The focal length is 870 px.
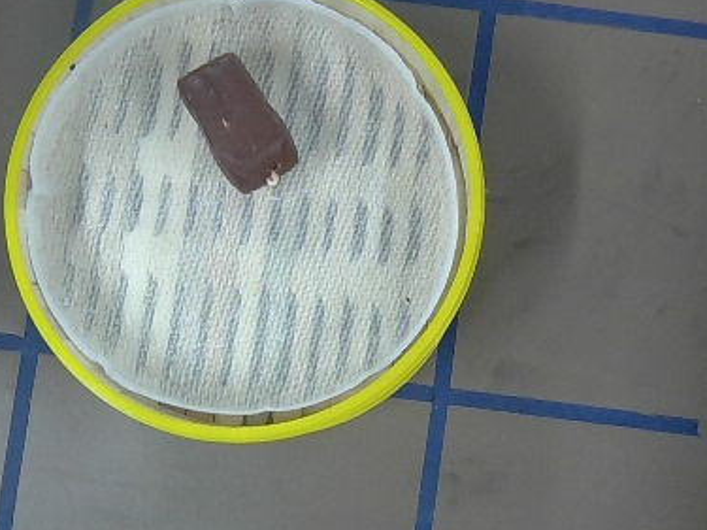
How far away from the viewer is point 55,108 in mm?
422

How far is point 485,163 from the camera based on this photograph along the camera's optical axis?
0.519 m

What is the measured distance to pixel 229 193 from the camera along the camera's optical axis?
17.00 inches

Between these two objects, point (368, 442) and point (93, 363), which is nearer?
point (93, 363)

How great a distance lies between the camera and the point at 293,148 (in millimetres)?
414

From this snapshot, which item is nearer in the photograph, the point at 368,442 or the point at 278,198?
the point at 278,198

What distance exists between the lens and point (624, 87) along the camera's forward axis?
1.708 feet

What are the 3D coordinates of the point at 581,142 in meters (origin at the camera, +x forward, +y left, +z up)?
(0.519, -0.137, 0.073)

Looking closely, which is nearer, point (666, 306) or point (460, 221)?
point (460, 221)

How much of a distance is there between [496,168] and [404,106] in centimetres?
11.1

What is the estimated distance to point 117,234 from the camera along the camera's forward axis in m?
0.430

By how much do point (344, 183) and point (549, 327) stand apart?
0.543 feet

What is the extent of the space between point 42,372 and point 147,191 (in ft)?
0.508

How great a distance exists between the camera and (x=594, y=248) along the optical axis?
51.5 centimetres

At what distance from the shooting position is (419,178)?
1.403 ft

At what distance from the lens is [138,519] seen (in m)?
0.512

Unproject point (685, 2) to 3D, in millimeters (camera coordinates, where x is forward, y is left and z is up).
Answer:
(522, -201, 158)

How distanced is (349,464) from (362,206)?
0.551ft

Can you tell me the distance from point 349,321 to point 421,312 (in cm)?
3.5

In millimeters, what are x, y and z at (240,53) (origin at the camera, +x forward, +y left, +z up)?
(436, 56, 105)

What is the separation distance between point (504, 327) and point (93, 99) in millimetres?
260
